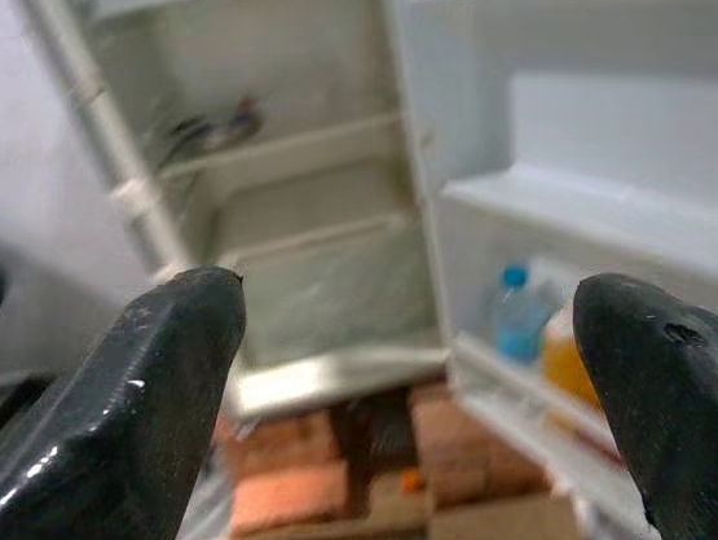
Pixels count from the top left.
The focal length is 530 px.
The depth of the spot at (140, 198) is 680mm.
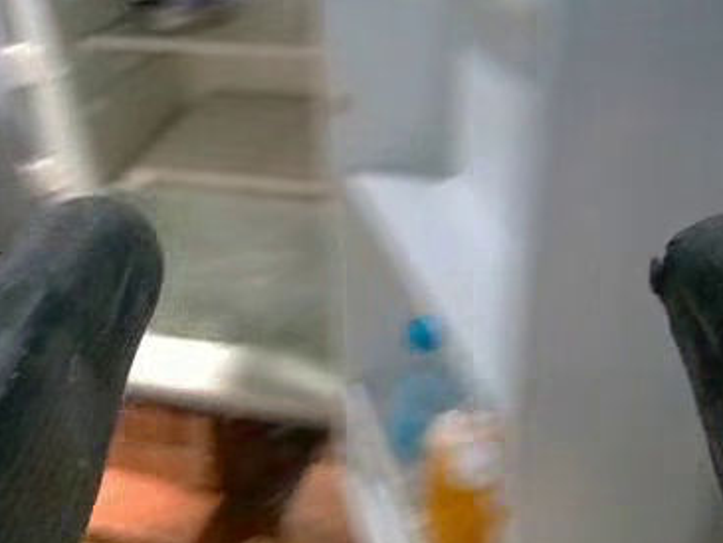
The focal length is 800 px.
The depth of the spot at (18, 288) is 72mm.
